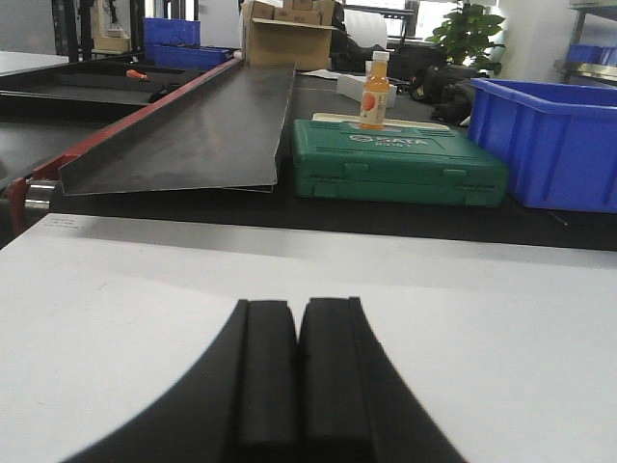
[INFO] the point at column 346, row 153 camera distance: 74.9 cm
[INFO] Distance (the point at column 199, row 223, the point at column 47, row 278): 22.9 cm
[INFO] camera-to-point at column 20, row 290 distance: 52.2 cm
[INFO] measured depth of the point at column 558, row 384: 45.0 cm
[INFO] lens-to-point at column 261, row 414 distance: 7.9 cm
